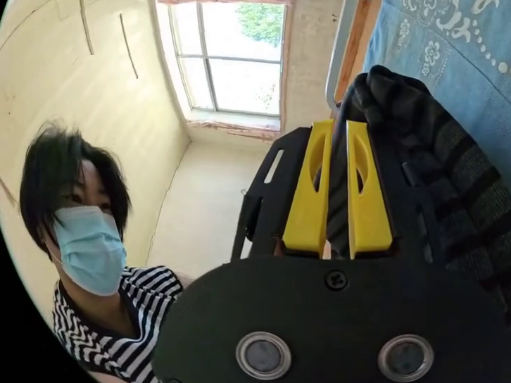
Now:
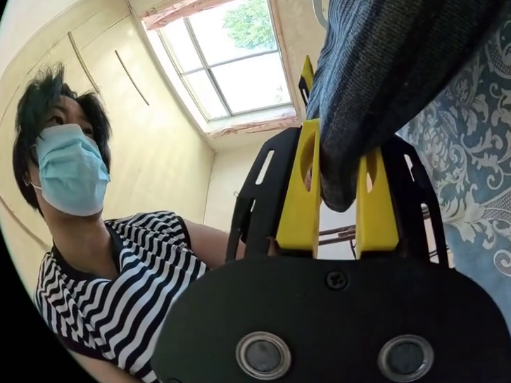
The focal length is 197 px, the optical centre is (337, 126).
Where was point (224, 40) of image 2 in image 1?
[231, 35]
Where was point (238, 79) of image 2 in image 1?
[233, 77]
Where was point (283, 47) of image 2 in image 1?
[286, 62]
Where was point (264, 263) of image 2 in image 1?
on the gripper
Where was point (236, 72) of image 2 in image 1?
[233, 71]
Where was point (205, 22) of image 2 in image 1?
[217, 13]
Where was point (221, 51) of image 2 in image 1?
[224, 45]
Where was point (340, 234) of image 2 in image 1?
hidden
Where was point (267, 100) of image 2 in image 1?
[256, 106]
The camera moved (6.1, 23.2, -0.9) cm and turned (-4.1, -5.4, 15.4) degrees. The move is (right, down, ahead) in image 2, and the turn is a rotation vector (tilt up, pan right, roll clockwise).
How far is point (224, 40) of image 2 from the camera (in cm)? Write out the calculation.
Same point in image 1: (231, 35)
Lens distortion: too large to triangulate
Depth by eye ≈ 239.7 cm
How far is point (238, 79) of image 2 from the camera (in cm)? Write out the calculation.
Same point in image 1: (233, 77)
Lens distortion: too large to triangulate
Depth by eye ≈ 292.0 cm
